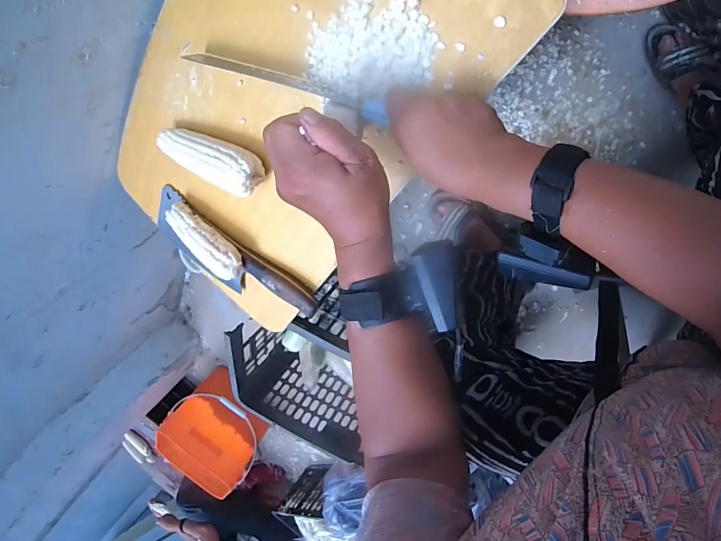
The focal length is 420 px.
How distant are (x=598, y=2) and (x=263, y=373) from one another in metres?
0.887

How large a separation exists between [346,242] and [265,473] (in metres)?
1.647

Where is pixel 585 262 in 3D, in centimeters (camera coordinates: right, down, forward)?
(14.9, -0.4, 24.9)

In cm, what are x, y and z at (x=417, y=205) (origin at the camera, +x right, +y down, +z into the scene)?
(10.3, -11.8, 75.0)

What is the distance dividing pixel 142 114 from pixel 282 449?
4.456 ft

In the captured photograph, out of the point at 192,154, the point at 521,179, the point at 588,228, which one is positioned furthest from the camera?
the point at 192,154

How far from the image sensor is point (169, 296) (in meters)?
1.164

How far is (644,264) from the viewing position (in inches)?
7.56

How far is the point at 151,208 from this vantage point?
0.605m

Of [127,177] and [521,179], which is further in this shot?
[127,177]

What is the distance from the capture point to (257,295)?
596 mm

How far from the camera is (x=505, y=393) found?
14.59 inches

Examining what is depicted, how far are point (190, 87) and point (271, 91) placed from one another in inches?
5.09

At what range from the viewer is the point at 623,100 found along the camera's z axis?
498mm

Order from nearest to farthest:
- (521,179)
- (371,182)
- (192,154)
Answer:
1. (521,179)
2. (371,182)
3. (192,154)

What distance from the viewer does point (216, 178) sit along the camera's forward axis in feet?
1.462

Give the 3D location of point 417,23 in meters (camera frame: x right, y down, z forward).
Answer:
(0.043, -0.216, 0.316)

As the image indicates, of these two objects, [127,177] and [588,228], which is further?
[127,177]

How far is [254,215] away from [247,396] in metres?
0.486

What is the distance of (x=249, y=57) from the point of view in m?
0.406

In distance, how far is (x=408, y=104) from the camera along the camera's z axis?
30.0cm

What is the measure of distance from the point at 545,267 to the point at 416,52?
0.716 ft

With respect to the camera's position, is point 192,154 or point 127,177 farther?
point 127,177
